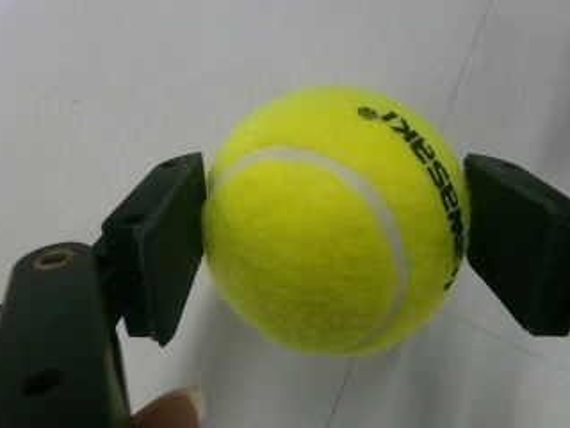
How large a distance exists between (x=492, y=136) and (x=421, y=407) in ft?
0.393

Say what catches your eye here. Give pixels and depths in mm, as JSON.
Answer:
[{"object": "ball", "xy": [335, 218], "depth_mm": 82}]

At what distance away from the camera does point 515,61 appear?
0.183m

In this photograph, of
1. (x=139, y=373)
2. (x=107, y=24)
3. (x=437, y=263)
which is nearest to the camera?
(x=437, y=263)

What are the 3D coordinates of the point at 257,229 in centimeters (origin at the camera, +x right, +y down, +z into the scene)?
(-0.6, 0.3, 8.8)

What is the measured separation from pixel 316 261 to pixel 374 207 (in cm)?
1.7

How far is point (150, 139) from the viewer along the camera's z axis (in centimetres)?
15.4

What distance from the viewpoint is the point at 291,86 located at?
16.7 cm

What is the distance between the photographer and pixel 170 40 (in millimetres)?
168

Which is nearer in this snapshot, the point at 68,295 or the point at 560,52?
the point at 68,295

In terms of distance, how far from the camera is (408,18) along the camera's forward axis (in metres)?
0.183

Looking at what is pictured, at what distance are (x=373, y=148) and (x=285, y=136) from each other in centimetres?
2.0

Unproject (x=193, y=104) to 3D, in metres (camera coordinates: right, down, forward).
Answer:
(-0.037, -0.045, 0.160)

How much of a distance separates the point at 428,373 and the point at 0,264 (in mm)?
156

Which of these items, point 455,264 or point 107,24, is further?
point 107,24

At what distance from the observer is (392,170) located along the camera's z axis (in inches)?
3.25

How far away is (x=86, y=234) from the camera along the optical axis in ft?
0.466

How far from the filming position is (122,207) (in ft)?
0.269
